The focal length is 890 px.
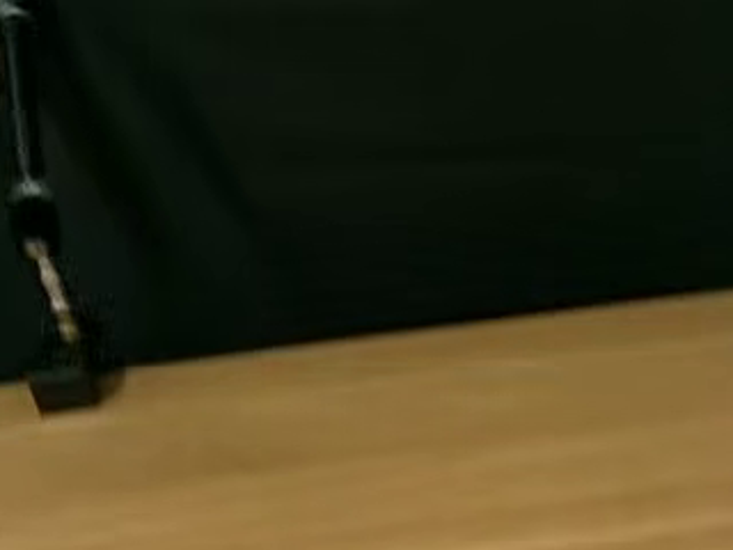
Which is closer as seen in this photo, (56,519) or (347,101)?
(56,519)

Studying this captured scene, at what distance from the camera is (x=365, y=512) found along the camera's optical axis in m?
0.522

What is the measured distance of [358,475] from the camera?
55.0 centimetres

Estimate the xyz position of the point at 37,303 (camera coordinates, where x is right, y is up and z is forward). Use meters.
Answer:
(-0.285, -0.026, 0.780)

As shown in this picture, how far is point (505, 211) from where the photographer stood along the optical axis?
29.70 inches

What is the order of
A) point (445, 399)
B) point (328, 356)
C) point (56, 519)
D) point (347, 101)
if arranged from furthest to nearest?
point (347, 101) → point (328, 356) → point (445, 399) → point (56, 519)

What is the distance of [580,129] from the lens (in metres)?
0.721

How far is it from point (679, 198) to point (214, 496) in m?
0.454

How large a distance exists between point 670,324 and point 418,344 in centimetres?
18.7

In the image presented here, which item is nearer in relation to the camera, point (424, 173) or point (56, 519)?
point (56, 519)

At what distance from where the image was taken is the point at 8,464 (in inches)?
23.91

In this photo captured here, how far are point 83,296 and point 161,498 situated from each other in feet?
0.982

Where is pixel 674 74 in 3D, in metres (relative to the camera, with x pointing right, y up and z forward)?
(0.241, 0.156, 0.698)

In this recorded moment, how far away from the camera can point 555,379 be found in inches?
23.99

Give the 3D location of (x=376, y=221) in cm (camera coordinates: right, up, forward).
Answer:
(0.9, 4.5, 76.4)

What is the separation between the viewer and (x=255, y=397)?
2.090 feet

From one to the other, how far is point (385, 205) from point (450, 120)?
9.0 centimetres

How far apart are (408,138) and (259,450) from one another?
11.34 inches

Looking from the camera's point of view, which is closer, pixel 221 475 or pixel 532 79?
pixel 221 475

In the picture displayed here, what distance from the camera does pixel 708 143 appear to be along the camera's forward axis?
28.39 inches

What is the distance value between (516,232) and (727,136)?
0.186 metres

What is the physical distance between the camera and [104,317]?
0.814m

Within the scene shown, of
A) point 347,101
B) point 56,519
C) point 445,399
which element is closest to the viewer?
point 56,519
